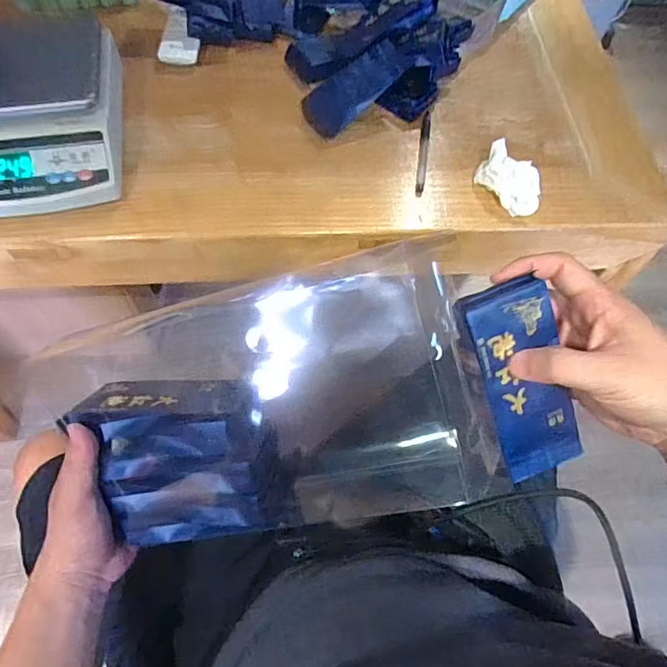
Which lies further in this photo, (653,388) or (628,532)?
(628,532)

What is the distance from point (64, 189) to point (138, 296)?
529 mm

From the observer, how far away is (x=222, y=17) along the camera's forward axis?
0.677 meters

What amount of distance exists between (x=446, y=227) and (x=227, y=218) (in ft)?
0.821

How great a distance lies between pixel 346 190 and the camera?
24.43 inches

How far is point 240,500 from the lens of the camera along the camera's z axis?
374 millimetres

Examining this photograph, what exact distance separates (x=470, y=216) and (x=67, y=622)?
550 millimetres

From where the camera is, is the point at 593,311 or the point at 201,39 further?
the point at 201,39

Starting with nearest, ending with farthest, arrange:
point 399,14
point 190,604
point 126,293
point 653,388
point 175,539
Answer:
point 653,388 → point 175,539 → point 190,604 → point 399,14 → point 126,293

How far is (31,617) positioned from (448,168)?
23.75 inches

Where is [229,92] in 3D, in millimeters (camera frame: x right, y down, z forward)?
(-133, -307, 674)

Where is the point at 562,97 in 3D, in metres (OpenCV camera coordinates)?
(0.315, -0.325, 0.733)

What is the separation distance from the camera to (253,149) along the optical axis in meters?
0.633

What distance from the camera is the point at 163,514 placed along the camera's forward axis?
1.310 feet

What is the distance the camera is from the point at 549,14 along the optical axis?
815 mm

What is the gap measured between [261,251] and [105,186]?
179 mm

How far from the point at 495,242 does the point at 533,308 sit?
0.305m

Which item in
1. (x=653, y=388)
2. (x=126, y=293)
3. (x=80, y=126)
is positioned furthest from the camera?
(x=126, y=293)

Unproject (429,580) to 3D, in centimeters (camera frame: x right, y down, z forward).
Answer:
(6.9, 17.8, 37.4)

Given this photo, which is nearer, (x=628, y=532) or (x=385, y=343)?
(x=385, y=343)

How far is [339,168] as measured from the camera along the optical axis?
2.069 ft

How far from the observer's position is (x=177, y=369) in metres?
1.264

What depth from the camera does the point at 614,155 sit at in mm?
685
